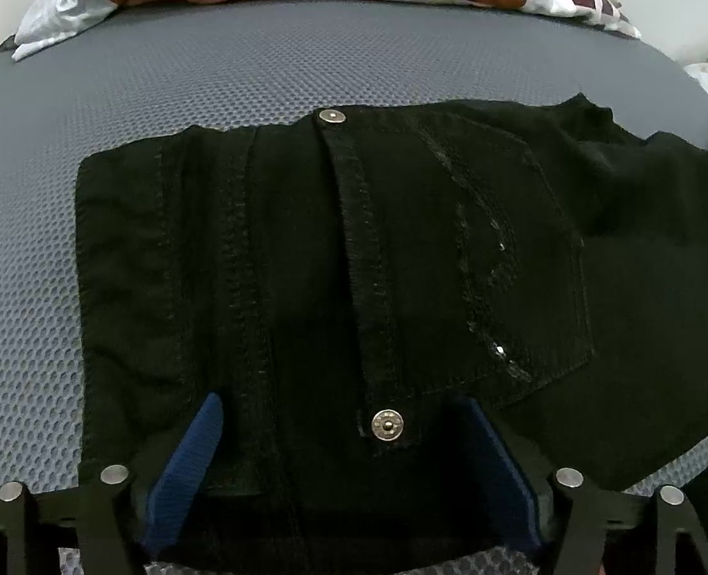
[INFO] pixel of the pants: 402,268
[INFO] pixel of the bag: bag not visible
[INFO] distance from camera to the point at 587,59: 34 cm
